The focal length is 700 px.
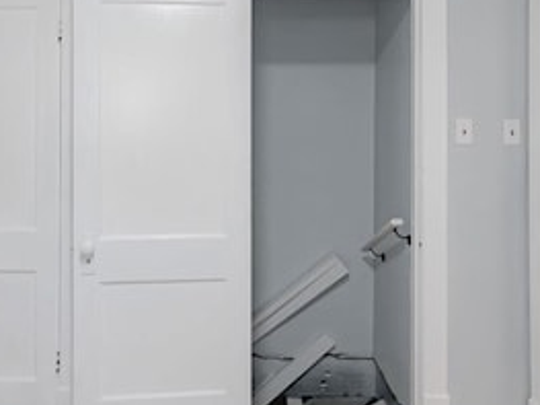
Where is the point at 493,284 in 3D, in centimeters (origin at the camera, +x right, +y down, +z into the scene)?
(97, 35, 321)

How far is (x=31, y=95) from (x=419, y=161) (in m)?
1.77

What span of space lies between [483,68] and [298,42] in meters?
1.59

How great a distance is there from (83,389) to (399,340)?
1717 mm

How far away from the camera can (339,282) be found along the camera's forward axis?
4.50 m

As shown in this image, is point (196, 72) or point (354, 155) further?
point (354, 155)

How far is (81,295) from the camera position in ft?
9.68

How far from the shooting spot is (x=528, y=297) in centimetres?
319

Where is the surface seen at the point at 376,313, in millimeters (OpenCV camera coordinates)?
(660, 688, 4561)

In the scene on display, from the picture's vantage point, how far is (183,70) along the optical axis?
2955mm

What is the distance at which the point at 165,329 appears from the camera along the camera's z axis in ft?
10.0

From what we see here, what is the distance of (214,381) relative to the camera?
311 centimetres

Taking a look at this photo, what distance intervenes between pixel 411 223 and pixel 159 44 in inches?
57.9

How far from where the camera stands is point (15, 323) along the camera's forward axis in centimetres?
316

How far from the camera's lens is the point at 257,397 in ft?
14.5

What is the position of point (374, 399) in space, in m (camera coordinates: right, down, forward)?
(0.64, 1.23, 4.60)

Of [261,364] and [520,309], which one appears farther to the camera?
[261,364]

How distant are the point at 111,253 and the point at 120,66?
0.80 meters

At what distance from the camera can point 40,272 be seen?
10.3ft

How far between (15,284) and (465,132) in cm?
212

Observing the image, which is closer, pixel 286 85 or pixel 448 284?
pixel 448 284
